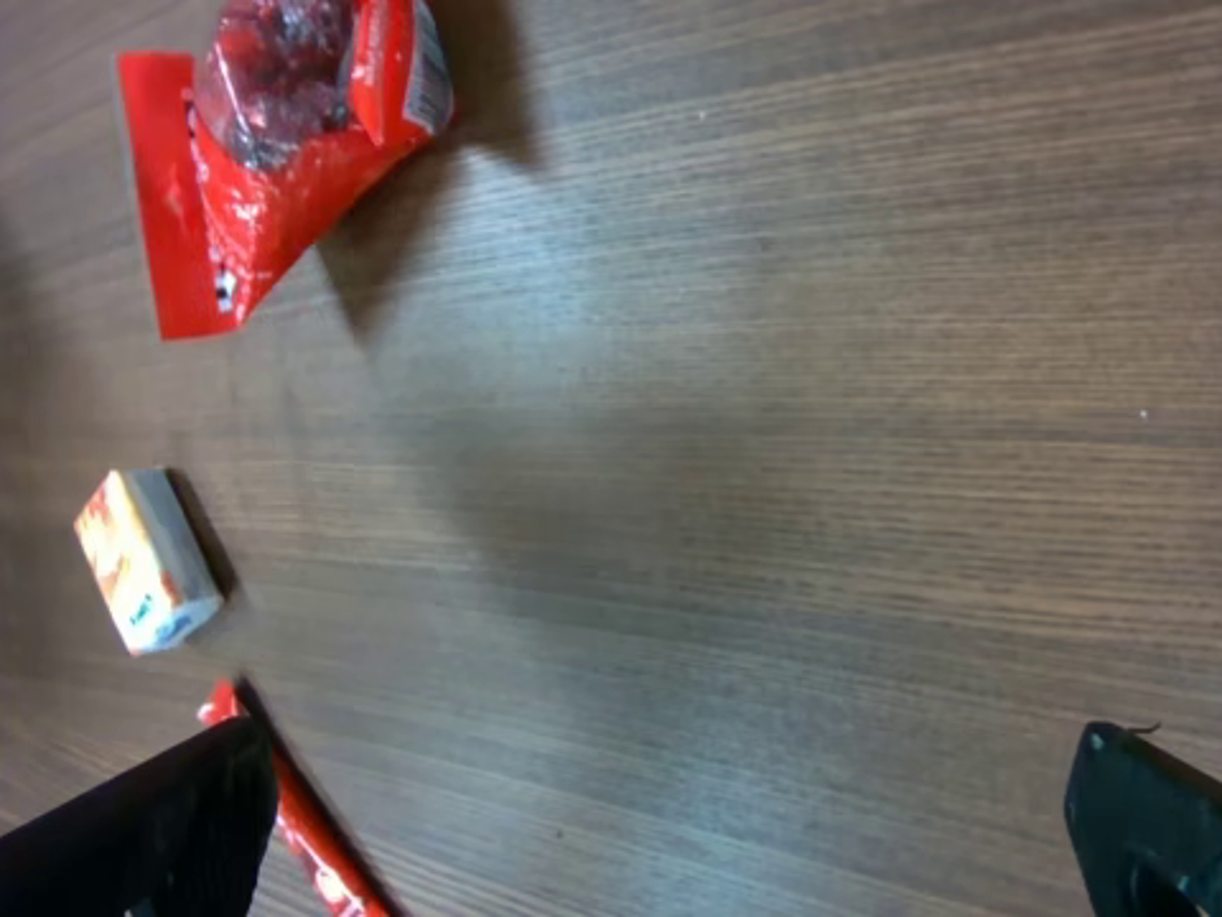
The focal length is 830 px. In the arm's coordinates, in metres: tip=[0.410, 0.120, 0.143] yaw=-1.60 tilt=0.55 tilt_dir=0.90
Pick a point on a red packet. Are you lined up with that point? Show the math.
Red packet: at (268, 126)
Where the gripper would land: (916, 532)
Error right in the image: about -0.204 m
Error up in the image: about 0.123 m
Image right, in the arm's axes = (cos(yaw), sin(yaw)) = (cos(-1.60), sin(-1.60)) = (-0.029, -1.000)
Image up, in the arm's axes = (-sin(yaw), cos(yaw)) = (1.000, -0.029)
Move = error right * image right + error up * image up = -0.204 * (-0.029, -1.000) + 0.123 * (1.000, -0.029) = (0.129, 0.200) m
Goal = tip + move = (0.410, 0.120) + (0.129, 0.200) = (0.539, 0.320) m
Length of the move = sqrt(0.129^2 + 0.200^2) = 0.238 m
Lined up (within 0.02 m)? 0.238 >= 0.02, so no
